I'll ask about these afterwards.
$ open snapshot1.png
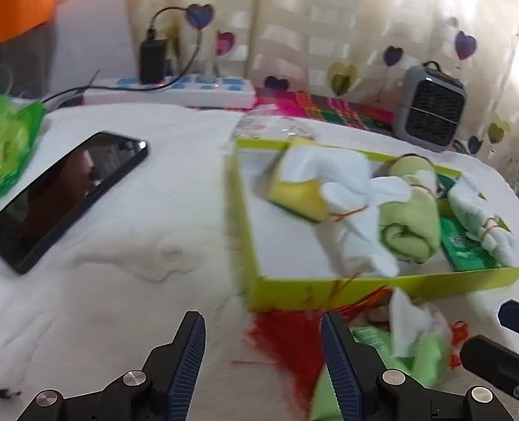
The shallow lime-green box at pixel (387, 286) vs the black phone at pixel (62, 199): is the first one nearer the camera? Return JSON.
{"answer": true}
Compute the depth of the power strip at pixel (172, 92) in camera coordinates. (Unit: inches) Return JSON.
{"answer_in": 15.8}
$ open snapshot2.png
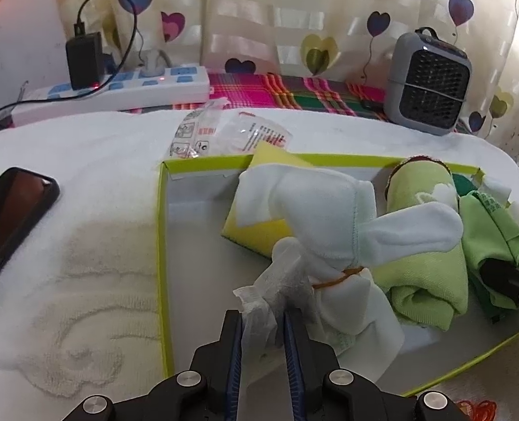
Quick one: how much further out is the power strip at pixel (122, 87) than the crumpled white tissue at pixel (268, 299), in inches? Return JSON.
{"answer_in": 7.9}
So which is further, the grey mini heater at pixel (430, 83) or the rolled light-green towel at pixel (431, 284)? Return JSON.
{"answer": "grey mini heater"}
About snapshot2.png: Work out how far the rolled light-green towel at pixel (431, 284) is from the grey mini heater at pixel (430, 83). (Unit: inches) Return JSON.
{"answer_in": 12.5}
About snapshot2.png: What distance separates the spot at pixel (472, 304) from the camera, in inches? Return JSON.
{"answer_in": 6.4}
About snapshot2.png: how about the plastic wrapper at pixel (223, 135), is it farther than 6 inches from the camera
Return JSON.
{"answer": true}
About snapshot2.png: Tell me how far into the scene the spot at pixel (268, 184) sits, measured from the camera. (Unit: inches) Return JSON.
{"answer_in": 4.9}
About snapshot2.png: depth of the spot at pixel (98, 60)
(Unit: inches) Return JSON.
{"answer_in": 11.9}
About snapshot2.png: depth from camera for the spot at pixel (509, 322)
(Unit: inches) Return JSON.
{"answer_in": 6.0}
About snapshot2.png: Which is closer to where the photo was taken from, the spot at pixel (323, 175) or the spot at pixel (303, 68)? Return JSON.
{"answer": "spot at pixel (323, 175)"}
